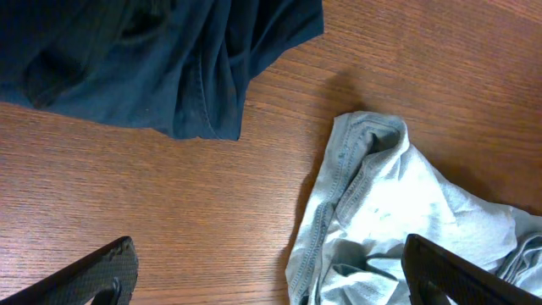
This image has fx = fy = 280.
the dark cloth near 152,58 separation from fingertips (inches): 3.8
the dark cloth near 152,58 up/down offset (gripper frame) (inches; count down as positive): -2.2
